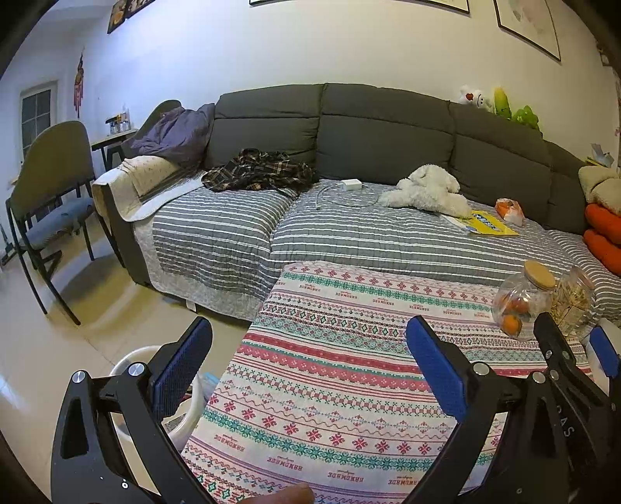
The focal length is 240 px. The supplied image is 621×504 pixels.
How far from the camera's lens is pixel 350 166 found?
0.909 metres

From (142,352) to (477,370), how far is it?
0.457 metres

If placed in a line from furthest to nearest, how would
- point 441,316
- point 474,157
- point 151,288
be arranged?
point 151,288, point 474,157, point 441,316

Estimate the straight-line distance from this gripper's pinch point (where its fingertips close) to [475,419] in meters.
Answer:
0.100

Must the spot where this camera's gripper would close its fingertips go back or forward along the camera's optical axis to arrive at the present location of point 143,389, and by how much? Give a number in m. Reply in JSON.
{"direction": "back", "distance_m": 0.074}

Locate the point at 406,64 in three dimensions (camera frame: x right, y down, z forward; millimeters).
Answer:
(465, -911, 820)

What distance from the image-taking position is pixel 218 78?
3.426 feet

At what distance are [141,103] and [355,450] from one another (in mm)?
2156

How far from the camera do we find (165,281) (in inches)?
29.24

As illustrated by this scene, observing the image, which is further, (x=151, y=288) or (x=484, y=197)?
(x=151, y=288)

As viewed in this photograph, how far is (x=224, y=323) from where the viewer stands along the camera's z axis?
76.5 cm

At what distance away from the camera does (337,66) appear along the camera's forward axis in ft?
2.991

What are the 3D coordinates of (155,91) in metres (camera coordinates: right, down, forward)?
(-1.117, -1.161, 1.142)

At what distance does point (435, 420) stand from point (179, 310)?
87.8 centimetres

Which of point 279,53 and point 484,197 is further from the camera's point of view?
point 279,53

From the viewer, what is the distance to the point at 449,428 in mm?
212

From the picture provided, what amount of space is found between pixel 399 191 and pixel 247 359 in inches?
24.39

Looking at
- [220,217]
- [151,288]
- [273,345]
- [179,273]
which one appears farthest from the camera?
[151,288]

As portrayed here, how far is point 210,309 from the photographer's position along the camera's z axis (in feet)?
2.403

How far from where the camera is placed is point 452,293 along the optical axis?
0.428 m

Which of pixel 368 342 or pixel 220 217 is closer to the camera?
pixel 368 342

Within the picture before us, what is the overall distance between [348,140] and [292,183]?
31.4 centimetres

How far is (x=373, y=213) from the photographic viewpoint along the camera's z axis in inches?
24.55

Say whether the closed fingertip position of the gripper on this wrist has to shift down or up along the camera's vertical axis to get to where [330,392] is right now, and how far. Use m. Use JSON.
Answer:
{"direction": "down", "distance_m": 0.151}

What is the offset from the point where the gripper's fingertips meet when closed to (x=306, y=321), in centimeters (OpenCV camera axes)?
(-0.6, 7.9, 25.8)

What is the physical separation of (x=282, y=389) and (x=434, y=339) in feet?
0.845

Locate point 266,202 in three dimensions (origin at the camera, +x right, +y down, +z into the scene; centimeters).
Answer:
(-13.0, -15.1, 69.1)
